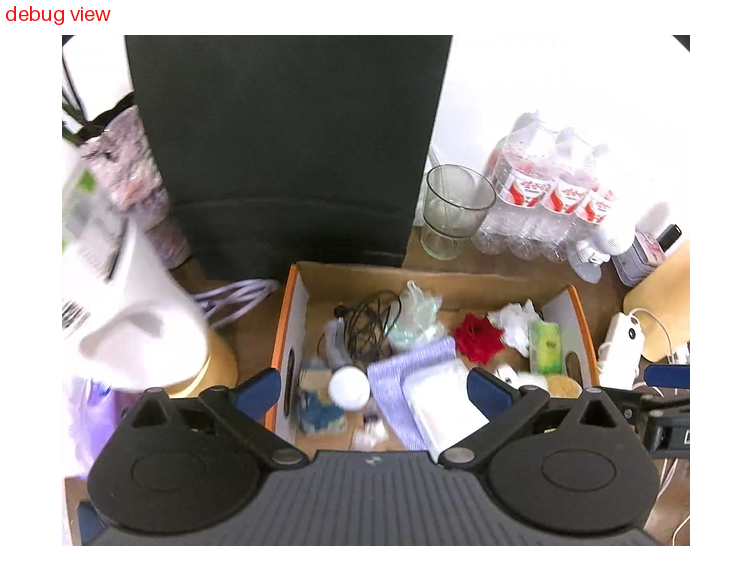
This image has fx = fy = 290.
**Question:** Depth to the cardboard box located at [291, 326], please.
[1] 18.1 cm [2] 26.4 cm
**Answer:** [2] 26.4 cm

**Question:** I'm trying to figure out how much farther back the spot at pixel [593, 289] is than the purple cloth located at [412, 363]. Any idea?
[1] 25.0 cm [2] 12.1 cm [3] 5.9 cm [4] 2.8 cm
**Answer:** [2] 12.1 cm

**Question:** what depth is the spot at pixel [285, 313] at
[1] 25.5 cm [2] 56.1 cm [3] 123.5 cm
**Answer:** [1] 25.5 cm

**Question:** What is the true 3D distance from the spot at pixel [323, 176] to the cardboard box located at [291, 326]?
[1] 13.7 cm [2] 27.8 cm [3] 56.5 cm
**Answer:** [1] 13.7 cm

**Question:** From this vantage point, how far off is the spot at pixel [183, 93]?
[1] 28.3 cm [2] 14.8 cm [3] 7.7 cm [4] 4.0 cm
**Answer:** [2] 14.8 cm

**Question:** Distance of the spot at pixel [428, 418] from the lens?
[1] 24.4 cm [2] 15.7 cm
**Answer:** [1] 24.4 cm

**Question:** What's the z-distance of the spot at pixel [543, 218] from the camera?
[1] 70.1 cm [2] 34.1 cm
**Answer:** [2] 34.1 cm

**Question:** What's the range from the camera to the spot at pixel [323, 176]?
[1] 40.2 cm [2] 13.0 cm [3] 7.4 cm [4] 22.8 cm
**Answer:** [4] 22.8 cm

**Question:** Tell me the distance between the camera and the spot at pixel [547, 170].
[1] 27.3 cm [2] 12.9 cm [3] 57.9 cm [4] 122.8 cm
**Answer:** [1] 27.3 cm

